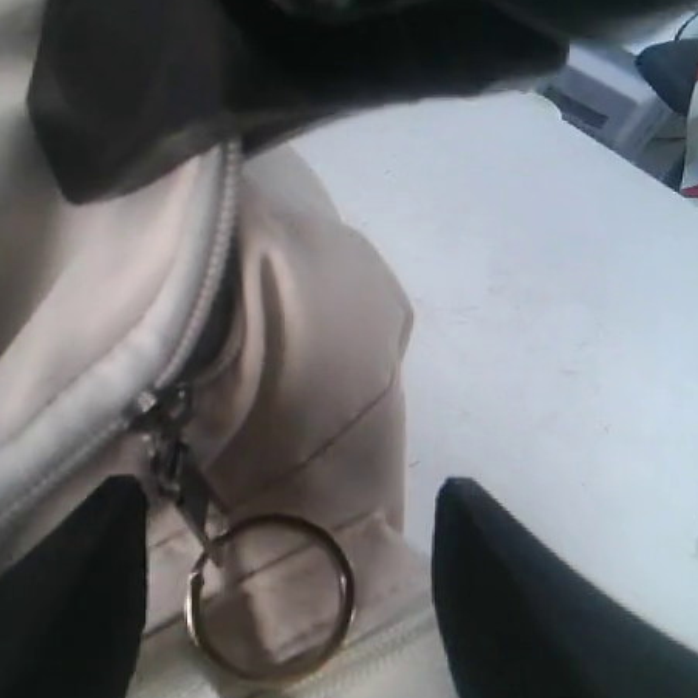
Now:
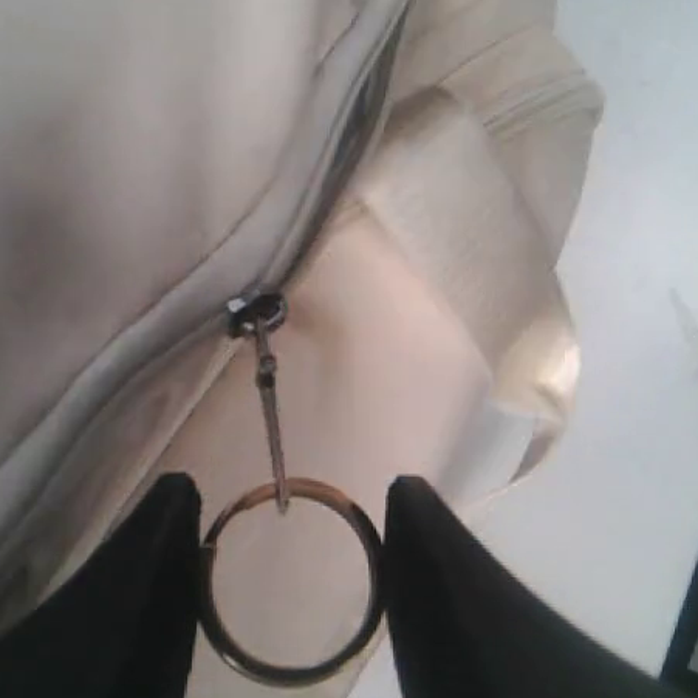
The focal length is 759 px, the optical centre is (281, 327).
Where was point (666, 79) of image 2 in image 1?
[629, 418]
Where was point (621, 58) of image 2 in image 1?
[573, 390]
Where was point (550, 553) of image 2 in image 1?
out of view
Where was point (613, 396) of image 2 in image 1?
out of view
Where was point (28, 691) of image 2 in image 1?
on the gripper
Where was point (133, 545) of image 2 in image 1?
on the gripper
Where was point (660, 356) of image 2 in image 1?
out of view
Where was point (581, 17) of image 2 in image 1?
[524, 340]
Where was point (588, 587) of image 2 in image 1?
out of view
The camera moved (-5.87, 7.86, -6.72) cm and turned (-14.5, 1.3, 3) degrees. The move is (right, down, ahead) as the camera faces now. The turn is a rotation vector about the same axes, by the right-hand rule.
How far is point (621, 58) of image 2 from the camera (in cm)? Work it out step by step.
Match in image 1: (573, 390)
Lens distortion: small
Corrected for the turn = (573, 390) rotated by (14.5, -1.3, -3) degrees = (555, 182)
Parallax in y = 182 − 58 = 124 px
Pixels from centre = 182 − 327 = -145 px
Depth = (focal length × move down − pixels from centre × move ahead) / parallax = (759 × 7.86 − (-145) × (-6.72)) / 124 = (5965.74 − 974.4) / 124 = 4991.34 / 124 = 40.3 cm
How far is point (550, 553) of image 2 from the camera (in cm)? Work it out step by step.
Match in image 1: out of view, so can't triangulate
Estimated depth ≈ 29.8 cm
